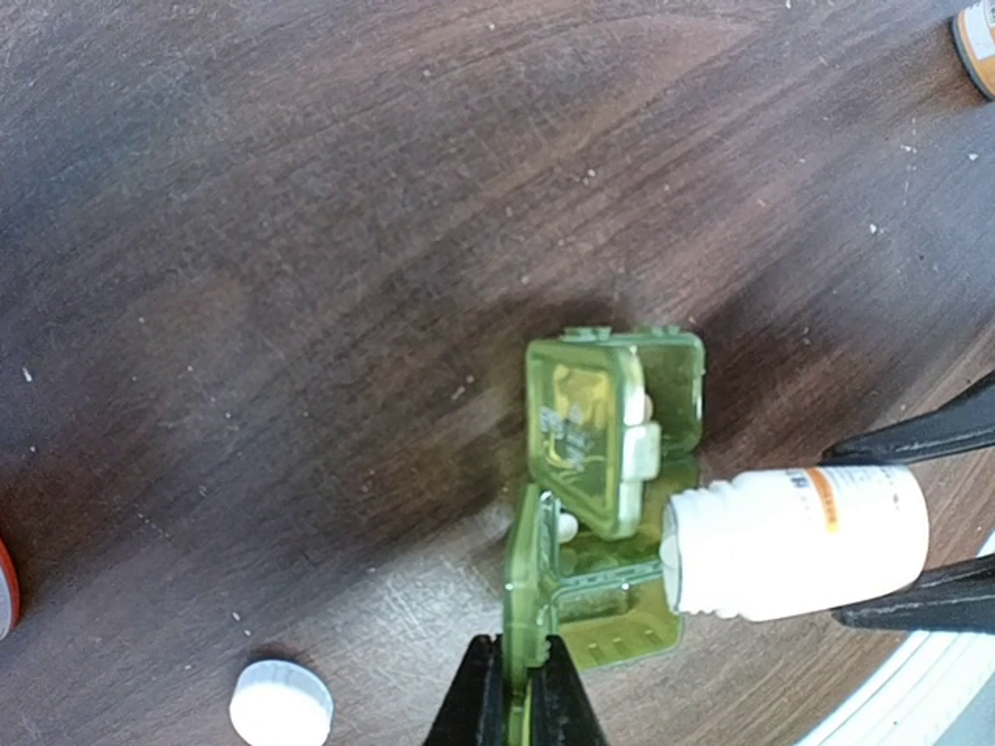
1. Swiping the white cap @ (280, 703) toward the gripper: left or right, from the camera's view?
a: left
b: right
b
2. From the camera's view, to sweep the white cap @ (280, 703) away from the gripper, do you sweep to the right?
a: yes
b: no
b
